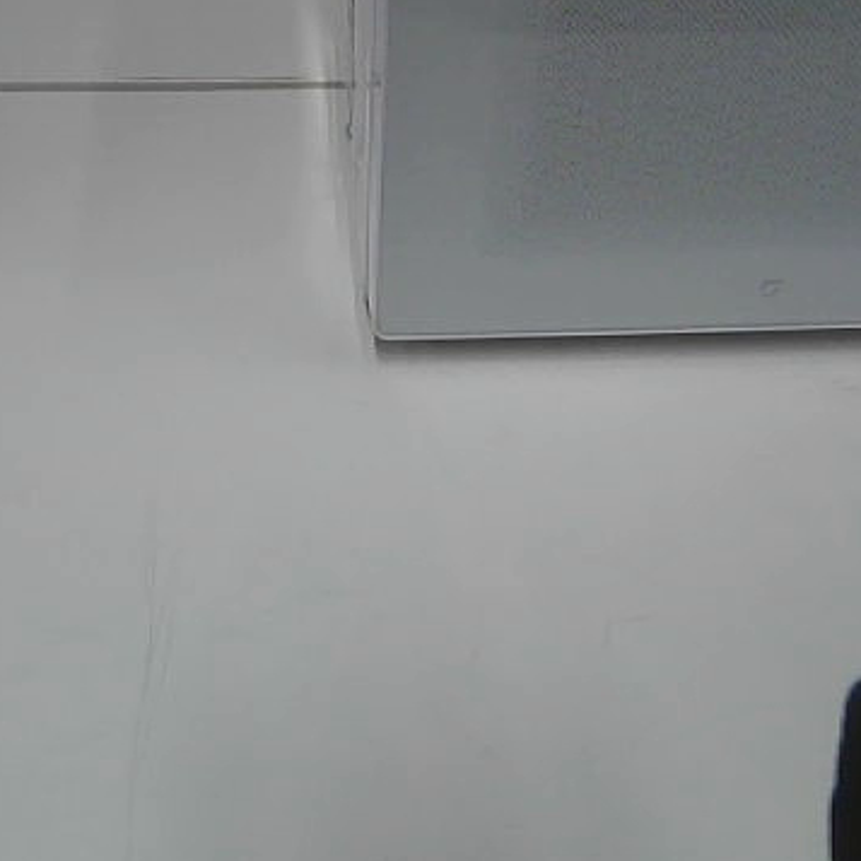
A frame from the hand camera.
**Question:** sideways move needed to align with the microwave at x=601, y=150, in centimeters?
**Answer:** Right 10.4 cm

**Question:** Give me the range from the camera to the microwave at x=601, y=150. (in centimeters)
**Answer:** 49.6 cm

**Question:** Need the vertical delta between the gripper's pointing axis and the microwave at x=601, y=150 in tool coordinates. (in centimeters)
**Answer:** Up 3.0 cm

